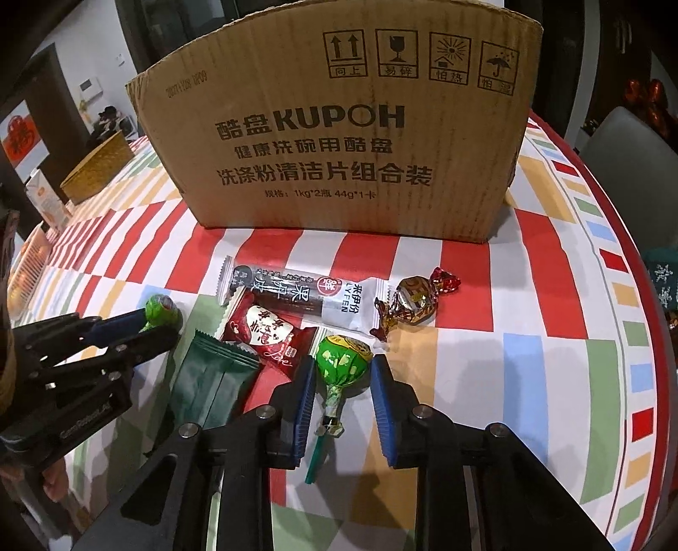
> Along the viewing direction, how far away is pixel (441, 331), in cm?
13.7 cm
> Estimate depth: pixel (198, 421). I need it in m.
0.114 m
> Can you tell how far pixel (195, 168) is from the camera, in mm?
144 mm
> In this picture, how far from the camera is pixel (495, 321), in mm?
135 mm
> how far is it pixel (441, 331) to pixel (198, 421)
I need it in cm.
14.4 cm
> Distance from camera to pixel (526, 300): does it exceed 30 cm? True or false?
False
